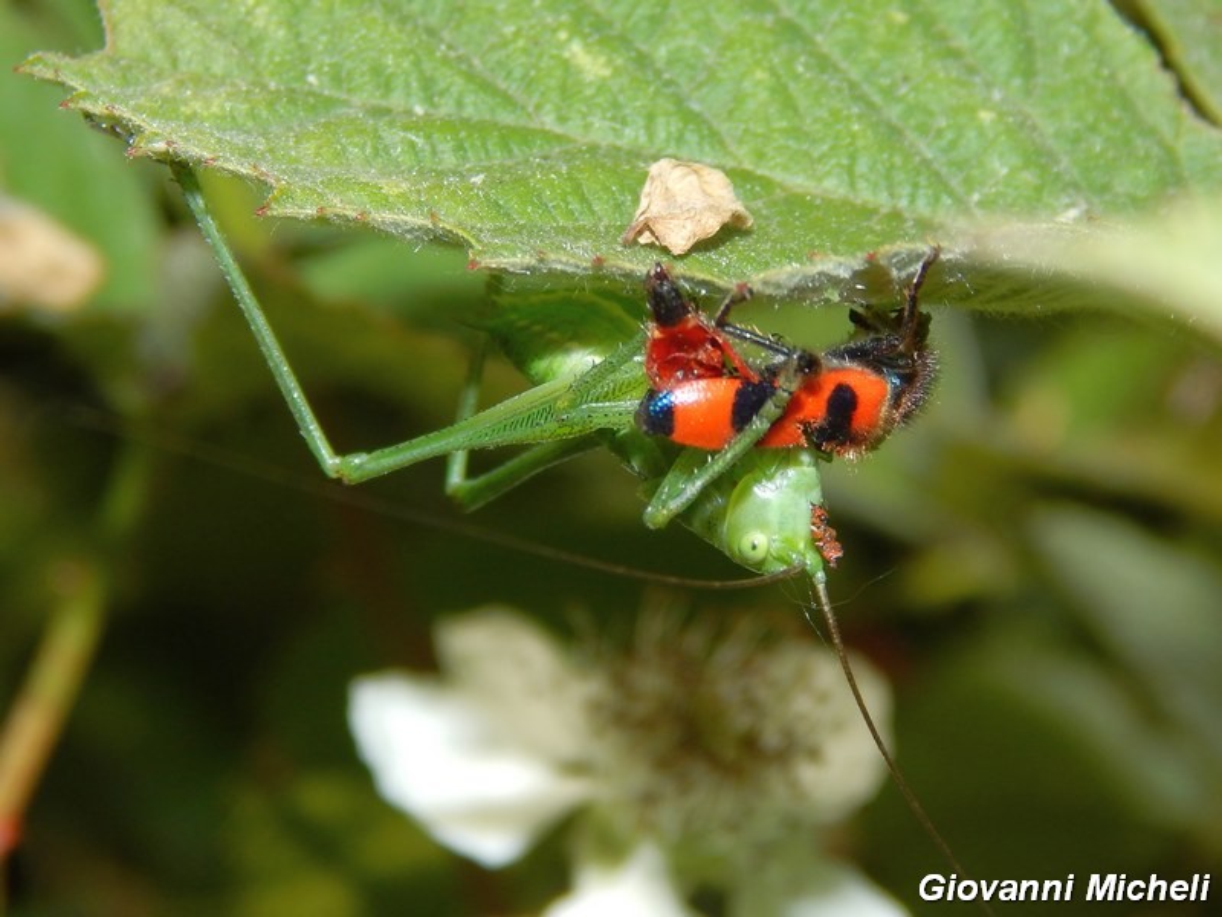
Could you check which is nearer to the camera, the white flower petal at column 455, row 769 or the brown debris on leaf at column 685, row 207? The brown debris on leaf
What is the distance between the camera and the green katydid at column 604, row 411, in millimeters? About 99 millimeters
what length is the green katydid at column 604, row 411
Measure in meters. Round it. About 0.03 meters
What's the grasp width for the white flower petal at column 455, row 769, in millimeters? About 7 millimeters
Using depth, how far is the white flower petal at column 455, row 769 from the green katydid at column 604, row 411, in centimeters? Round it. About 3 centimeters
